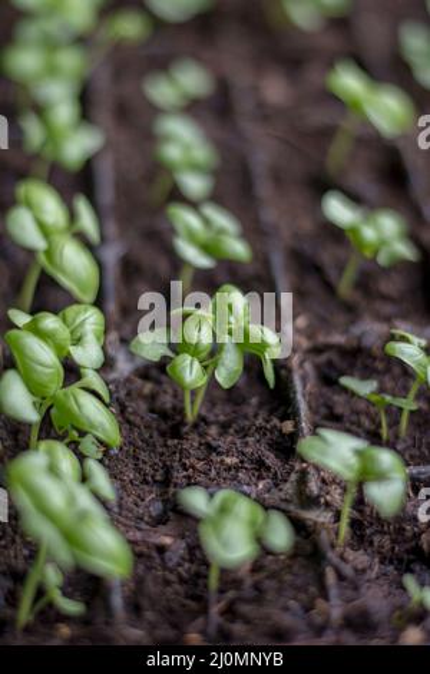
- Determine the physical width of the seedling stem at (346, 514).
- 0.2 cm.
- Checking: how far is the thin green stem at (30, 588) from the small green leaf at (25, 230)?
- 10.2 cm.
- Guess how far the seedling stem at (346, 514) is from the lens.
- 34.5 cm.
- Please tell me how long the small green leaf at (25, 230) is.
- 1.3 cm.
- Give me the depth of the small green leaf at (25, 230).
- 37.8 cm.
